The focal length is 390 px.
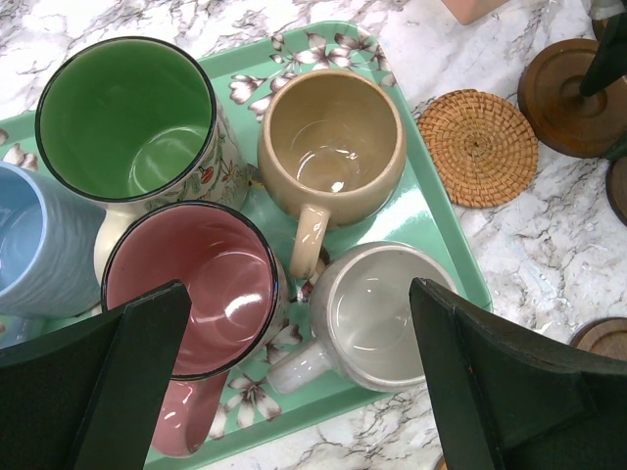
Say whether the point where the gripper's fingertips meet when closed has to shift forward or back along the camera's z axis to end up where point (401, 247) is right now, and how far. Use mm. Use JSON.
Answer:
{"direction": "forward", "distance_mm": 70}

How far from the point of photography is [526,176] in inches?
12.63

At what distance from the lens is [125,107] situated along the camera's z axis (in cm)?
25.9

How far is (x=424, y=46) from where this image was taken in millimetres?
350

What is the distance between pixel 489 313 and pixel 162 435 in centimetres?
16.4

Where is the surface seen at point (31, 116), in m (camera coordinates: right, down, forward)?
(-0.240, -0.105, 0.319)

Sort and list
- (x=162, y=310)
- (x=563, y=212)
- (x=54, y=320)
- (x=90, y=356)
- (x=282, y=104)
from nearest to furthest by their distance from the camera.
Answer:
(x=90, y=356)
(x=162, y=310)
(x=282, y=104)
(x=54, y=320)
(x=563, y=212)

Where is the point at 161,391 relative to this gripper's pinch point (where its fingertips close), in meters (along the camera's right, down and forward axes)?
(-0.043, 0.030, -0.027)

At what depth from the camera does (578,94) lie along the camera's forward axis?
1.086 ft

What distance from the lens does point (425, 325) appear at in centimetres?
13.1

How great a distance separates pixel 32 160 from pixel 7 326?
0.454 ft

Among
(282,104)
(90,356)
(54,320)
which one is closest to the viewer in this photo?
(90,356)

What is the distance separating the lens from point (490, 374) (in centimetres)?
8.4

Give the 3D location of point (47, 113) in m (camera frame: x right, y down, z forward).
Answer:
(-0.151, -0.071, 0.213)

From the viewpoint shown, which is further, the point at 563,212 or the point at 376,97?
the point at 563,212

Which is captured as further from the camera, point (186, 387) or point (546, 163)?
point (546, 163)

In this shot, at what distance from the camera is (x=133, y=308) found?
10.7 centimetres

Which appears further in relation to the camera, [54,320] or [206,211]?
[54,320]

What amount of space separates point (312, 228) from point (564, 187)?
0.235m

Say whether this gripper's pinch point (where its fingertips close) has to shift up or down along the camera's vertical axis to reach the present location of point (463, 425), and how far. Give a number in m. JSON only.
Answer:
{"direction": "down", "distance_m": 0.030}

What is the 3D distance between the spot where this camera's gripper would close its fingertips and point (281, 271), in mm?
79

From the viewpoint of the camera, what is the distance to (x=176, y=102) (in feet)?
0.894

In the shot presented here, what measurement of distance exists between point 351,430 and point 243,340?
105 millimetres

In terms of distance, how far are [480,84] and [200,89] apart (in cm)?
24.8

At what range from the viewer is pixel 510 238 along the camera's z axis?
0.315 m

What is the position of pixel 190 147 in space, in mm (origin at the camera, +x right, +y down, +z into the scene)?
(-103, -75, 311)

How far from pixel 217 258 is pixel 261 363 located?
0.087m
